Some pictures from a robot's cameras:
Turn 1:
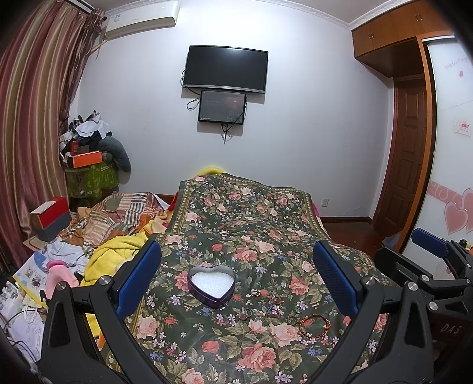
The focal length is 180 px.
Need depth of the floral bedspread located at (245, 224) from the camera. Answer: It's roughly 654 mm from the lens.
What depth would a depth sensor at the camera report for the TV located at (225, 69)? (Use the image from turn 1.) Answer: I'd estimate 1348 mm.
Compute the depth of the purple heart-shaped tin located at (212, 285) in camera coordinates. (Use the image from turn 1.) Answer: Roughly 331 mm.
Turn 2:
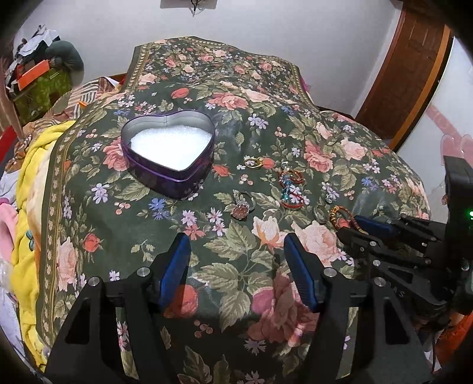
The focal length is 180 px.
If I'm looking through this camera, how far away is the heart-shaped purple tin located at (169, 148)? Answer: Looks like 164 mm.
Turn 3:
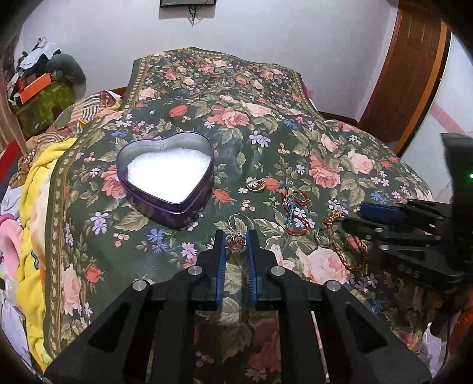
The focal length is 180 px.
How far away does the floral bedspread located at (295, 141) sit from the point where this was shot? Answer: About 251 mm.
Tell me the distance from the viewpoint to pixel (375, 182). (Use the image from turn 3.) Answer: The camera is 201 mm from pixel (375, 182).
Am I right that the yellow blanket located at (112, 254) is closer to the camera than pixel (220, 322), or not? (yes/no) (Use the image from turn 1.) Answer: No.
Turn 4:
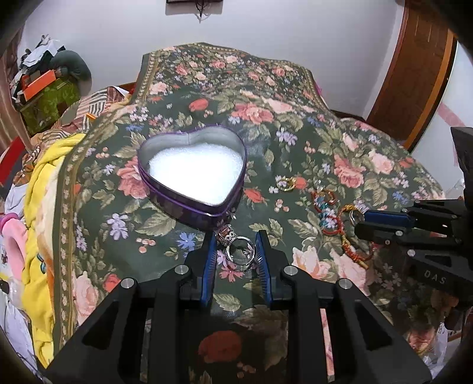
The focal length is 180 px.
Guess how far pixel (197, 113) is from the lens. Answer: Roughly 228 mm from the viewpoint.
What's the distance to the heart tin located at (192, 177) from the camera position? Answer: Roughly 147 mm from the viewpoint.
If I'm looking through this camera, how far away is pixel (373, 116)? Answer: About 1603 mm from the camera.
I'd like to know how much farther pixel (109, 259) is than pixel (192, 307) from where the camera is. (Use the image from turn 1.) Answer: Around 120 mm deeper.
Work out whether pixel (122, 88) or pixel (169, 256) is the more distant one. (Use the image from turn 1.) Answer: It would be pixel (122, 88).
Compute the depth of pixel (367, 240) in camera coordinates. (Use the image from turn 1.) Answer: The camera is 1619 mm from pixel (367, 240).
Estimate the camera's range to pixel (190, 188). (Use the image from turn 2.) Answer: Approximately 161 mm.
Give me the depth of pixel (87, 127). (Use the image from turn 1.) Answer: About 1133 mm from the camera.
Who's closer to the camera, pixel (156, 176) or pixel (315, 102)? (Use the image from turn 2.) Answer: Pixel (156, 176).
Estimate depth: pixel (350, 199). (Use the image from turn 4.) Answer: I'd say 197 mm.
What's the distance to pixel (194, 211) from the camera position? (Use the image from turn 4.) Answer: About 127 mm from the camera.
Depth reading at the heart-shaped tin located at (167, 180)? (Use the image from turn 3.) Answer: Close to 156 mm.
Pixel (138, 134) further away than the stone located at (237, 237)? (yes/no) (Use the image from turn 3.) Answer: Yes.
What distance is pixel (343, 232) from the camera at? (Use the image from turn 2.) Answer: Maybe 165 mm.
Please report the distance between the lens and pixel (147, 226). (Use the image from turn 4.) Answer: 134 mm, roughly.
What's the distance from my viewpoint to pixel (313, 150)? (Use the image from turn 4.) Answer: About 225 mm.
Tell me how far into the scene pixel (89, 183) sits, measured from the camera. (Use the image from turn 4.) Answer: 146 mm.
